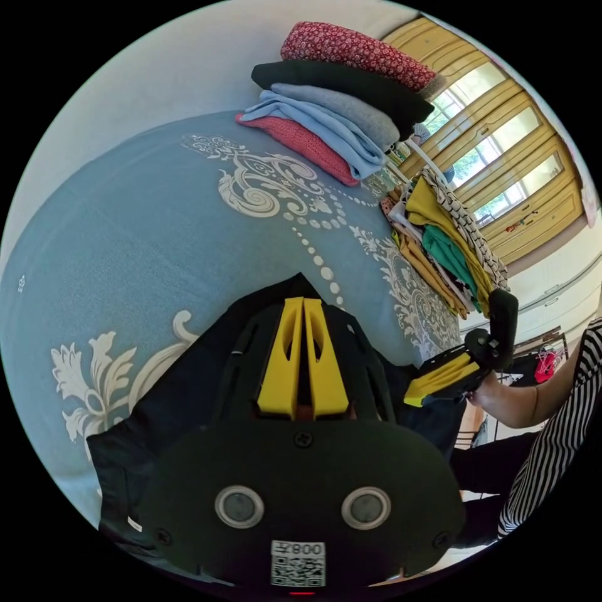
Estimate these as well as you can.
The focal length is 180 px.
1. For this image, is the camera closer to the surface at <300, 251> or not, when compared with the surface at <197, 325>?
nope
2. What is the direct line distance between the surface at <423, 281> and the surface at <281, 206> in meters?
0.330
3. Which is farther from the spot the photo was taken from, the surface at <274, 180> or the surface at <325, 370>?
surface at <274, 180>
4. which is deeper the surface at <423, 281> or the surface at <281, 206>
surface at <423, 281>
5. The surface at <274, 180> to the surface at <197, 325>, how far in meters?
0.224
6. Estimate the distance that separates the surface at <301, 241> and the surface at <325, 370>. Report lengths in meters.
0.162
